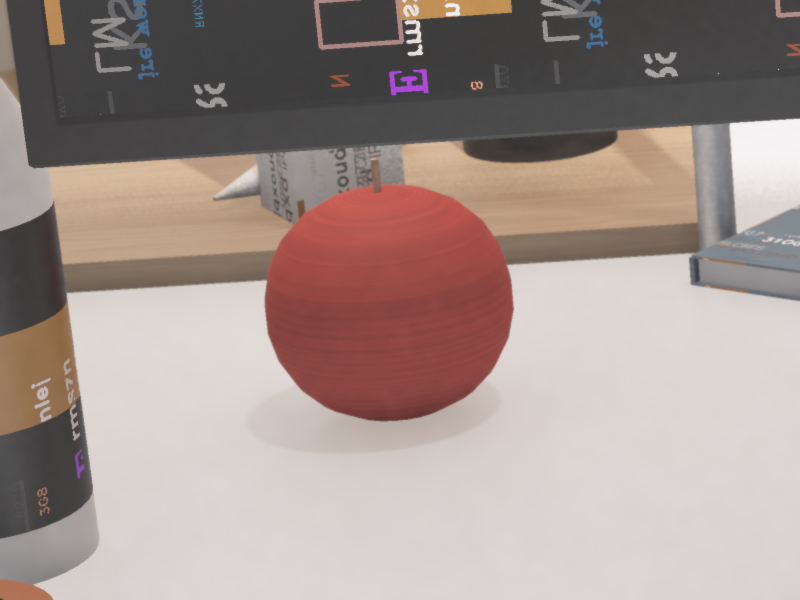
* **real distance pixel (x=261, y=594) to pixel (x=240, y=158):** 42.7 cm.
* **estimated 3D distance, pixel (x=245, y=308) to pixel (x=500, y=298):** 16.7 cm.
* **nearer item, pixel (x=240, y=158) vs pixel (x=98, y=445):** Pixel (x=98, y=445).
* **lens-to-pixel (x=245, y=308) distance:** 99.8 cm.
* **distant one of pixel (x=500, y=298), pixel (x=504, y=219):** Pixel (x=504, y=219).
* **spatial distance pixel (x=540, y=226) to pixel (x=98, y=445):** 21.3 cm.
